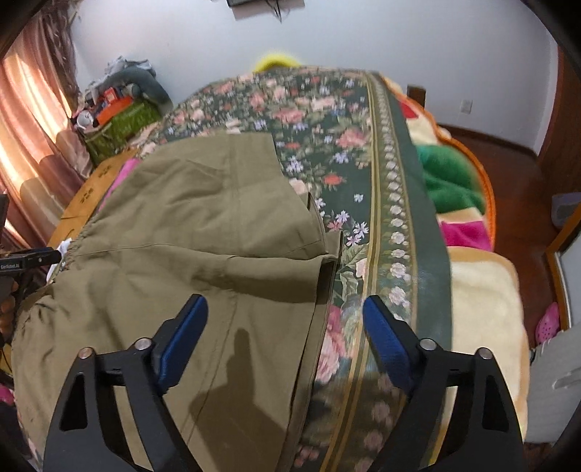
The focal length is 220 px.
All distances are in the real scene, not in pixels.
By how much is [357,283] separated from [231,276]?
0.295 ft

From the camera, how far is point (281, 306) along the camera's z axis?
0.495 feet

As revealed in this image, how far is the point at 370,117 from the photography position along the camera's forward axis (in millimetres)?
317

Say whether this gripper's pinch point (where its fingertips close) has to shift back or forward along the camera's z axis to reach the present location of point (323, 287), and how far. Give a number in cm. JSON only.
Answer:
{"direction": "forward", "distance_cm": 2.5}

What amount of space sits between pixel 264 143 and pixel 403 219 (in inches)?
8.97

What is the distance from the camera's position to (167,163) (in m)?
0.246

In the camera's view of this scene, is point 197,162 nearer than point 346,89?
Yes

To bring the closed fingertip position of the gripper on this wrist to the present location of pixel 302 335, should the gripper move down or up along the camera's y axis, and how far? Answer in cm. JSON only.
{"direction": "down", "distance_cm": 2.4}

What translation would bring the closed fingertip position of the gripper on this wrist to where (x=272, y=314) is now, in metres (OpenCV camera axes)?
(-0.009, 0.014, 0.019)

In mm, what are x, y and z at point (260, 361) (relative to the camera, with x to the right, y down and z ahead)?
(-15, 77, 129)

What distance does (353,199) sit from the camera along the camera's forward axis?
21.0 centimetres

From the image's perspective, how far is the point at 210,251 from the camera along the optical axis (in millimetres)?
169

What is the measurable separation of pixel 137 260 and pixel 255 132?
28.7 centimetres

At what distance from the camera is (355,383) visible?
108 mm

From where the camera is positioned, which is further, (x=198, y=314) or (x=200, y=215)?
(x=200, y=215)

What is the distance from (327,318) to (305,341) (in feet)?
0.070

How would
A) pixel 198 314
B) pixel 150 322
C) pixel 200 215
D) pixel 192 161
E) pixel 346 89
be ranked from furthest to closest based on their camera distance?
1. pixel 346 89
2. pixel 192 161
3. pixel 200 215
4. pixel 150 322
5. pixel 198 314

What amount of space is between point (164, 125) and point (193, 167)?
0.540m

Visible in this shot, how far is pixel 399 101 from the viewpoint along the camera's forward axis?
321 mm

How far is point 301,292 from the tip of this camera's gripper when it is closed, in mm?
22

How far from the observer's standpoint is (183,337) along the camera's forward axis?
0.077 meters

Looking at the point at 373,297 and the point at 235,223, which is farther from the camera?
the point at 235,223

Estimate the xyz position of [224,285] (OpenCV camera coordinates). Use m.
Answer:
(-0.044, 0.034, 0.163)

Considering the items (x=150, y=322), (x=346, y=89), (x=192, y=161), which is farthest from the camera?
(x=346, y=89)

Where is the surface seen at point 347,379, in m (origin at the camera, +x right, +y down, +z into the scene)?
(0.038, 0.082, 0.111)

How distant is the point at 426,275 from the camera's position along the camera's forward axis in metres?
0.130

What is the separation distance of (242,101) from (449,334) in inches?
26.23
